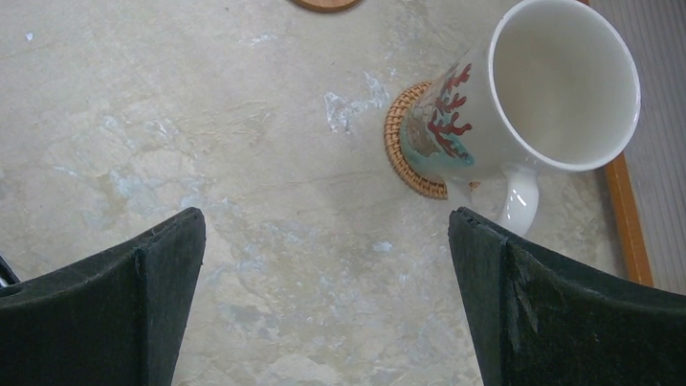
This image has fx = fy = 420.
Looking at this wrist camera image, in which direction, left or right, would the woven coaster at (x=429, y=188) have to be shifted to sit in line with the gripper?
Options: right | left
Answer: left
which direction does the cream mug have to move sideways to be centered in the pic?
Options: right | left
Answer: left
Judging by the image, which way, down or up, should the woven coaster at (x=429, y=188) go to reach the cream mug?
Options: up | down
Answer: up
